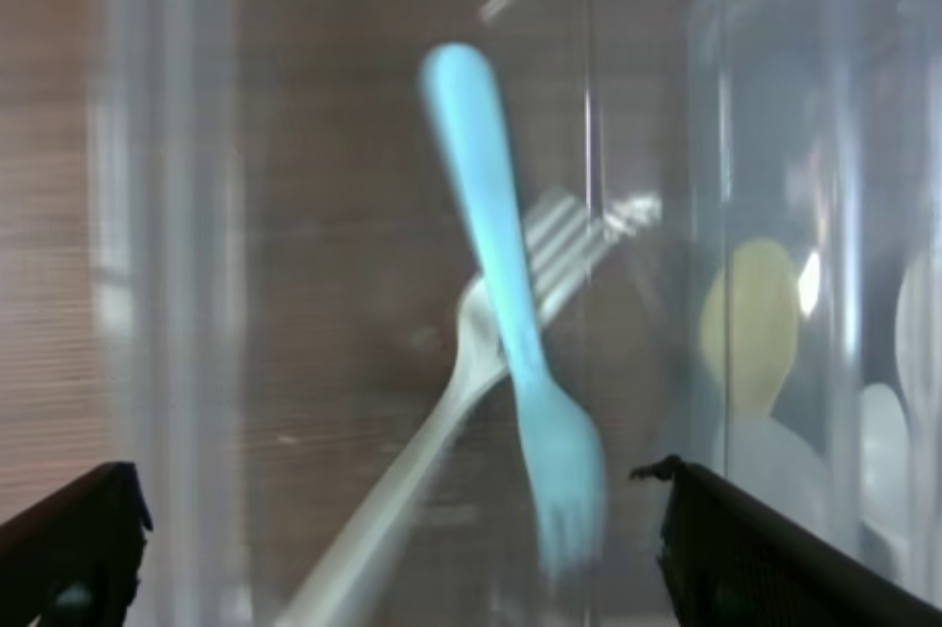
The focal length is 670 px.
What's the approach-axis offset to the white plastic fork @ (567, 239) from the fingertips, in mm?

Approximately 120 mm.

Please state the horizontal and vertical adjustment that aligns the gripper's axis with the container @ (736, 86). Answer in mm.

Go 107 mm right and 29 mm up.

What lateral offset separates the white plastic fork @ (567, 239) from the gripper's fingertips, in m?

Around 0.051 m right.

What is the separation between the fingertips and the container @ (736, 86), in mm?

Roughly 184 mm.

